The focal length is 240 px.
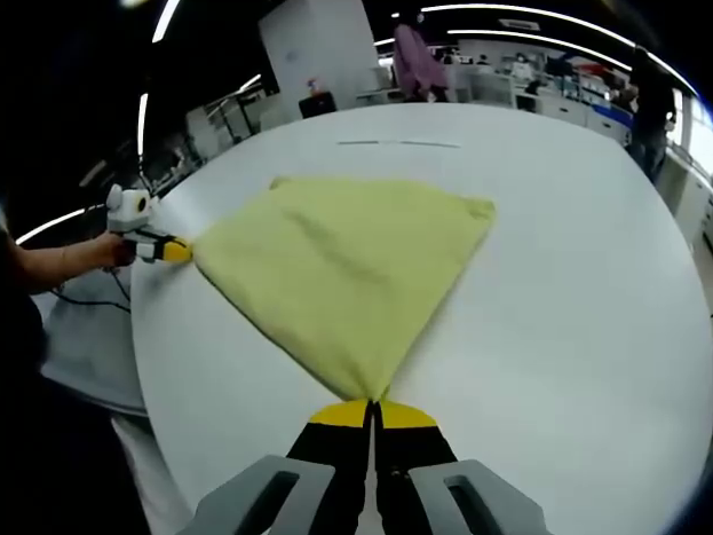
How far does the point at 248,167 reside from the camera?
65.1 centimetres

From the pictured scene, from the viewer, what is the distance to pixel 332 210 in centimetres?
26.2

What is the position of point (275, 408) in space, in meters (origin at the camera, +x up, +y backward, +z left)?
(-0.090, -0.132, 0.054)

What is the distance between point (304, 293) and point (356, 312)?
0.048 m

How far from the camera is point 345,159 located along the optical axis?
0.426 meters

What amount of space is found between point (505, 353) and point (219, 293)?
26.6 centimetres

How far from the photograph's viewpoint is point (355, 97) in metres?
2.474

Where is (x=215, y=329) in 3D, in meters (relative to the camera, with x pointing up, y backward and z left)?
(-0.056, -0.198, 0.134)

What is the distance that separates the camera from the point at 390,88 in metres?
2.028

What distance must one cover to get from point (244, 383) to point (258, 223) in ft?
0.700

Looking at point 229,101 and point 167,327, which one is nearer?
point 167,327

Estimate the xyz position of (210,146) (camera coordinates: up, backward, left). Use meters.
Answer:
(2.778, -4.222, 3.271)

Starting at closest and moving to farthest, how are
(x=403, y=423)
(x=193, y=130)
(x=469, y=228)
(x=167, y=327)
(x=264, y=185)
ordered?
(x=403, y=423) < (x=469, y=228) < (x=167, y=327) < (x=264, y=185) < (x=193, y=130)

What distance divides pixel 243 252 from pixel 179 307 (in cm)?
11.4

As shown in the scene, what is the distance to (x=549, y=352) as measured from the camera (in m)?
0.108

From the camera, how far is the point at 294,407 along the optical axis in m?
0.130

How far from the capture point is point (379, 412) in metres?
0.089

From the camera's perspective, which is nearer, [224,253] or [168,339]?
[168,339]

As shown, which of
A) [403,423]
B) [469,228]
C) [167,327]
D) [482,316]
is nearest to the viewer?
[403,423]

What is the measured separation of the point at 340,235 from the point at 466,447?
19.1cm

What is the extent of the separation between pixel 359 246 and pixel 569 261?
0.185 meters

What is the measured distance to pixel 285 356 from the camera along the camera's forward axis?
0.516 ft
